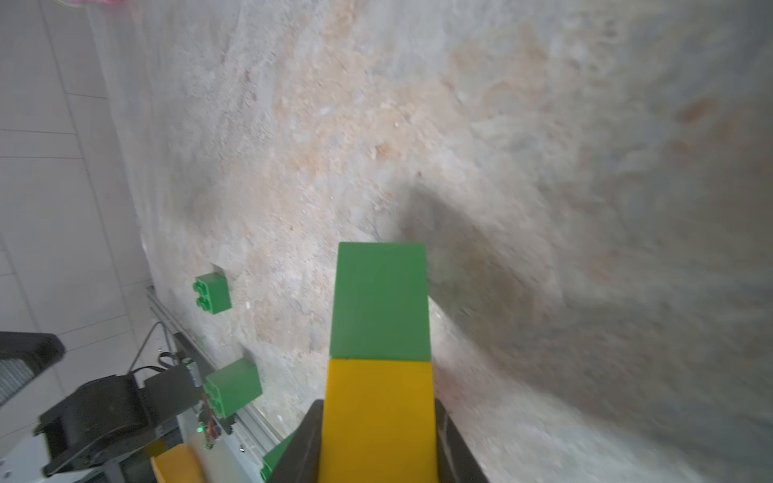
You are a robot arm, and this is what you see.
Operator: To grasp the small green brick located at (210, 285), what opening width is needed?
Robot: 3.2 cm.
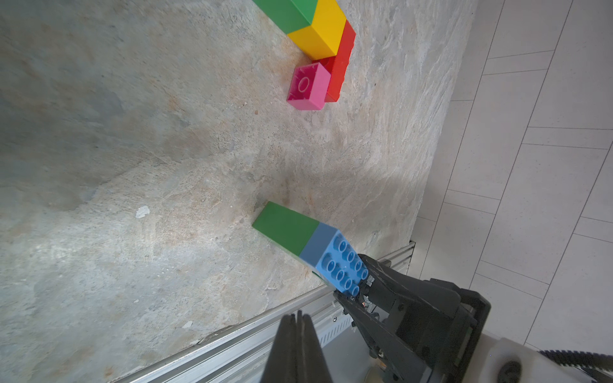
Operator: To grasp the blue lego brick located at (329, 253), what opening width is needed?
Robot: 3.1 cm.
